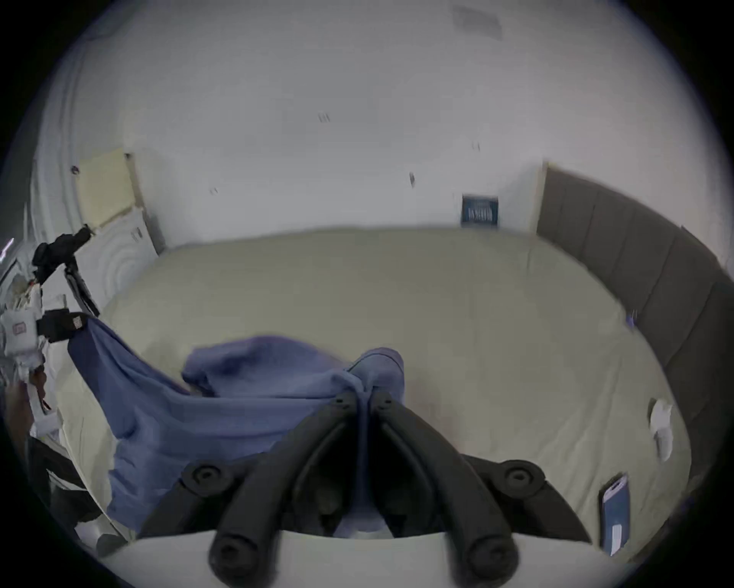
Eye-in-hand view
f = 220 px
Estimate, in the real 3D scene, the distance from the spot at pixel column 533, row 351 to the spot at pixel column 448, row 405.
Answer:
The 3D distance between the spot at pixel column 533, row 351 and the spot at pixel column 448, row 405 comes to 19.4 cm.
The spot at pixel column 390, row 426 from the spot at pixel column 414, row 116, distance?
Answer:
The direct distance between the spot at pixel column 390, row 426 and the spot at pixel column 414, row 116 works out to 95.4 cm.
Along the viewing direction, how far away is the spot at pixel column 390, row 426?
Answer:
The range from the camera to the spot at pixel column 390, row 426 is 7.3 cm.
